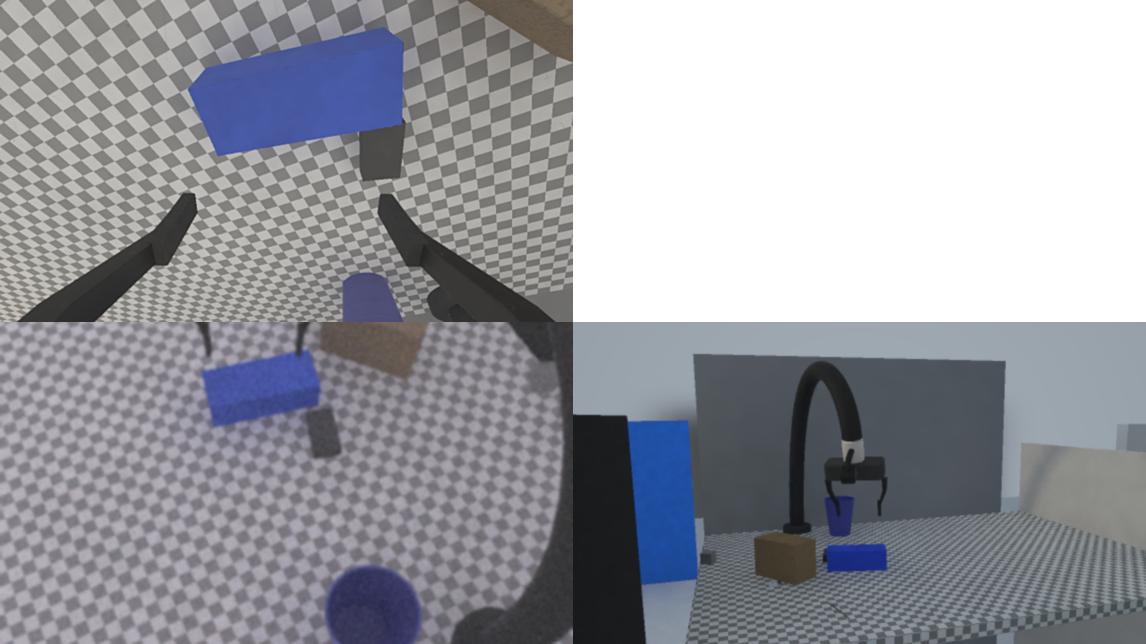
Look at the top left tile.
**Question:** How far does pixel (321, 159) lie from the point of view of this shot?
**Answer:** about 27.4 centimeters

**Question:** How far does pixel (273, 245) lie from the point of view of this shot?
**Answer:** about 35.6 centimeters

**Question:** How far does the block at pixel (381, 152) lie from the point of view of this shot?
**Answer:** about 24.5 centimeters

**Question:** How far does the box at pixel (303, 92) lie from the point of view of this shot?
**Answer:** about 18.3 centimeters

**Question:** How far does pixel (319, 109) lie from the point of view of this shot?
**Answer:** about 18.9 centimeters

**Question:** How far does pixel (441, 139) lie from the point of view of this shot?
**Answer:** about 25.5 centimeters

